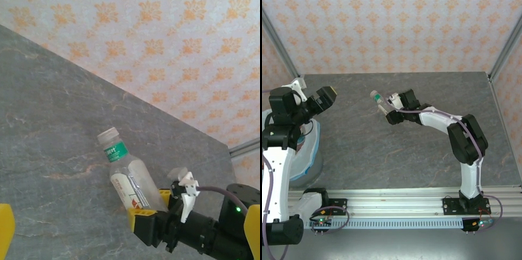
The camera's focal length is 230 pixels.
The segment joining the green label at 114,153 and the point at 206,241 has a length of 206 mm.
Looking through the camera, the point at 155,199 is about 426 mm away.
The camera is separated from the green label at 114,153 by 426 mm.
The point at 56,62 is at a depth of 567 mm.
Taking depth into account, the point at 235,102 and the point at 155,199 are 492 mm apart.
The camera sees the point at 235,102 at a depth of 757 mm.
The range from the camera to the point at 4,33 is 505 mm.
